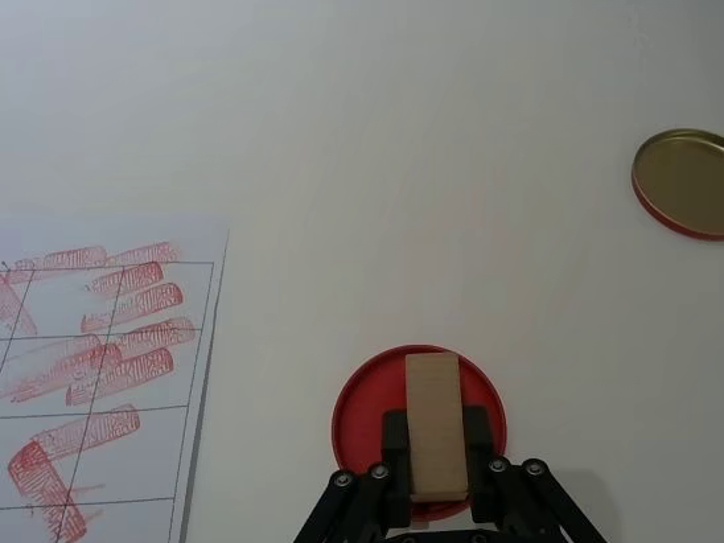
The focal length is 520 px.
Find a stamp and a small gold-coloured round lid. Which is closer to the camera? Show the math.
Stamp: pixel (436, 423), depth ≈ 16.1 cm
Small gold-coloured round lid: pixel (700, 185), depth ≈ 25.2 cm
Compare the depths: 16.1 < 25.2
Answer: stamp
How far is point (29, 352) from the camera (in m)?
0.210
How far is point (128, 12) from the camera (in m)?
0.295
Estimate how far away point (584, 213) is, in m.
0.248
